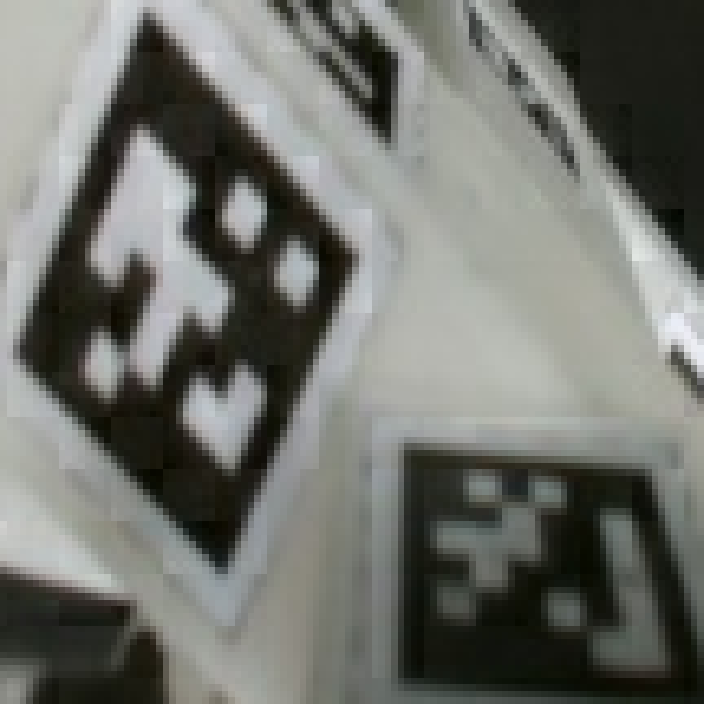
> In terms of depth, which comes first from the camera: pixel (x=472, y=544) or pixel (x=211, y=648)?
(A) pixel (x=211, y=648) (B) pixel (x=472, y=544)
(B)
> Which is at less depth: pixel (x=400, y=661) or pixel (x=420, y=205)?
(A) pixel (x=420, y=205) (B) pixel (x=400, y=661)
(B)
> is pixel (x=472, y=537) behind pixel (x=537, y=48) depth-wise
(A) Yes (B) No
(B)
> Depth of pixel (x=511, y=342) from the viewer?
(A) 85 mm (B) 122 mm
(A)
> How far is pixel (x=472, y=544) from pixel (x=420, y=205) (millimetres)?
21 mm
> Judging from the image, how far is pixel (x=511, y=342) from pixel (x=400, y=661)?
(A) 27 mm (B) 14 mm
(A)
